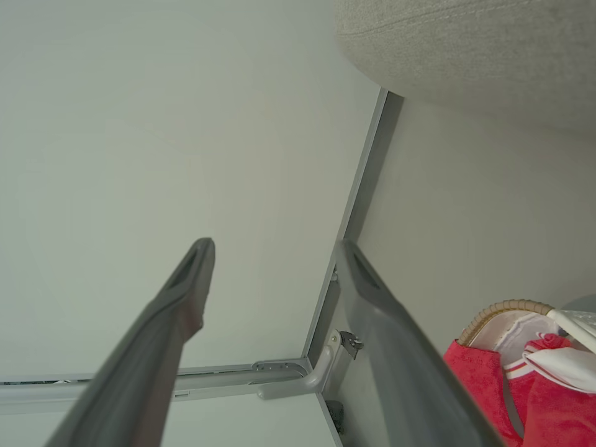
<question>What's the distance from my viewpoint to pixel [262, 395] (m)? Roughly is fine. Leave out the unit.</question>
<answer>0.79</answer>
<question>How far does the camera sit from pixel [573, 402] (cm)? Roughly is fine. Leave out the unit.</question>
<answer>29</answer>
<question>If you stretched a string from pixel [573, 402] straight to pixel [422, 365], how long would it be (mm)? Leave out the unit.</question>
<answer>343</answer>
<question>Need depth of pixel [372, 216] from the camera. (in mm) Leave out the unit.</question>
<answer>808</answer>
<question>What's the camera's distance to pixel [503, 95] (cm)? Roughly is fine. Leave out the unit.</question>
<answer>23</answer>
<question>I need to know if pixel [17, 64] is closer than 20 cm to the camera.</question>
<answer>No</answer>
